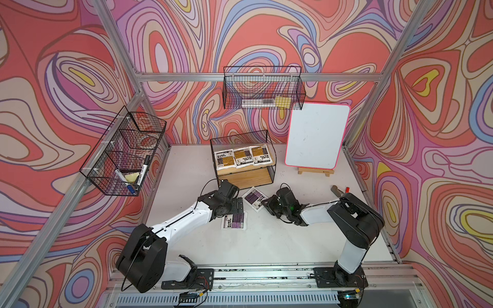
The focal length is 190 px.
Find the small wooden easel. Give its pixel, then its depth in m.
(327, 172), 1.030 m
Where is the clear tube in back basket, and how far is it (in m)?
(249, 103), 0.831 m
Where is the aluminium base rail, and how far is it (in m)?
(214, 286), 0.741 m
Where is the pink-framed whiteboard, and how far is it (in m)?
(315, 139), 0.969 m
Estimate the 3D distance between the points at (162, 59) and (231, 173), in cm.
61.3
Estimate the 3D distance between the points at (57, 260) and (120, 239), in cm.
28.1
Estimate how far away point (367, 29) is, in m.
0.786
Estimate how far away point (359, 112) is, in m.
1.082
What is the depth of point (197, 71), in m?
0.910
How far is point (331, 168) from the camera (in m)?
1.033
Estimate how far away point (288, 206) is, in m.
0.748
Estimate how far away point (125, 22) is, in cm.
75.5
